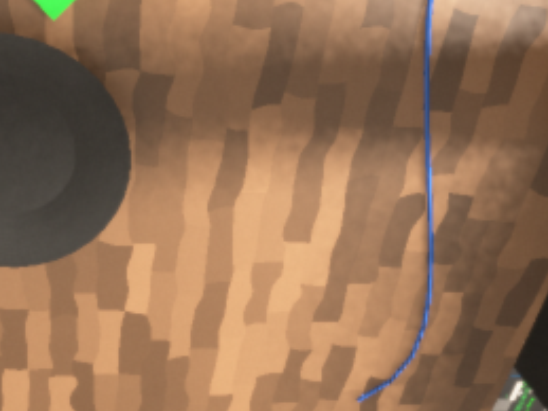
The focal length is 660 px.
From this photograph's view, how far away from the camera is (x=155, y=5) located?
0.34m

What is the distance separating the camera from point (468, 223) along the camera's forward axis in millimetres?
451

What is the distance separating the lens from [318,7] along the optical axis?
357 millimetres

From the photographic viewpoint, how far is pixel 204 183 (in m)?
0.39

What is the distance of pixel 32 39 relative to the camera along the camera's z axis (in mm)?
312

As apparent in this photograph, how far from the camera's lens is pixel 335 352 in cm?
48.4

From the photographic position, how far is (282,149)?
1.290ft
